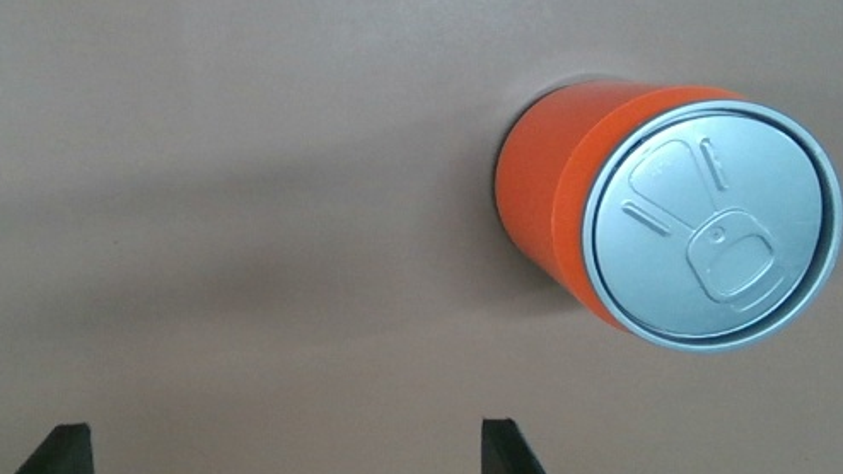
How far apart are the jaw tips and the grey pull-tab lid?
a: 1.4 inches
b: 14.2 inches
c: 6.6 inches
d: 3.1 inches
b

